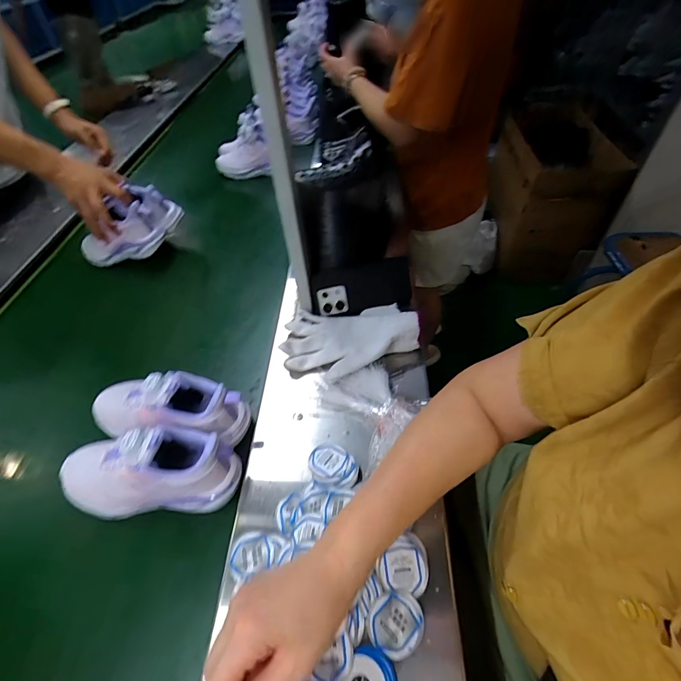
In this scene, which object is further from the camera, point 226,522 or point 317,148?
point 317,148

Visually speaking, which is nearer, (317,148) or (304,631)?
(304,631)

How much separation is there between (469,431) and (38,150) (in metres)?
0.841

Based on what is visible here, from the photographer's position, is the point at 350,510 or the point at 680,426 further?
the point at 350,510

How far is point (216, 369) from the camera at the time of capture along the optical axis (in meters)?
0.606

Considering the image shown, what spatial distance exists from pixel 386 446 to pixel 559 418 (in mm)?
209

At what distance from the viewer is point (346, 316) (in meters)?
0.603

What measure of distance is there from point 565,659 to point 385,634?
0.149 meters

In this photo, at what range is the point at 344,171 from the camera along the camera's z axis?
54.6 centimetres

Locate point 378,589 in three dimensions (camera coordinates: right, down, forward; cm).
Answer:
(3.7, 24.2, 36.1)

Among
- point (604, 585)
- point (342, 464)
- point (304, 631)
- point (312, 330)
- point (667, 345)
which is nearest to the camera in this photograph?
point (667, 345)

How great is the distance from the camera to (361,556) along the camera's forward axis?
0.273 m

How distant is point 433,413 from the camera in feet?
1.135

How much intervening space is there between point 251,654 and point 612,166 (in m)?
1.622

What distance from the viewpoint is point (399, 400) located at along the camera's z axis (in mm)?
482

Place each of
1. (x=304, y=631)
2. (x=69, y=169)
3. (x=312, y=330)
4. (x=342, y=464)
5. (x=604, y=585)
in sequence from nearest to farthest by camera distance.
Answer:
(x=304, y=631)
(x=604, y=585)
(x=342, y=464)
(x=312, y=330)
(x=69, y=169)

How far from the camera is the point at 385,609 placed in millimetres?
352

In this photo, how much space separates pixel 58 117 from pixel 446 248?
1.051m

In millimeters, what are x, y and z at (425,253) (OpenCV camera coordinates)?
(236, -243, 1031)

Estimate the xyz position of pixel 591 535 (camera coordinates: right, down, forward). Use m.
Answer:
(0.174, 0.135, 0.257)

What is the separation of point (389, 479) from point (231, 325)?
1.510ft

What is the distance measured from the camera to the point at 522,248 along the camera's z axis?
1.551 metres

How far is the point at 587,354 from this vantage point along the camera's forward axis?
0.810ft
